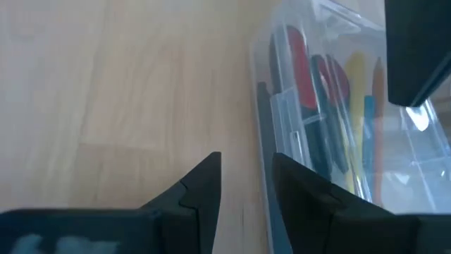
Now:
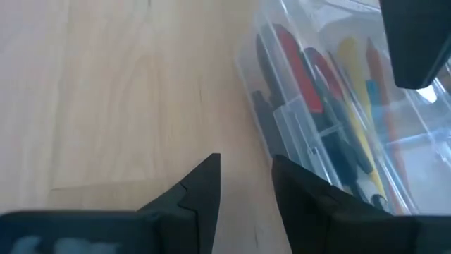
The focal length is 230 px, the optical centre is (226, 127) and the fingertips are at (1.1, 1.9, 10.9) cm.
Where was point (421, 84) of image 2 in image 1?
[411, 101]
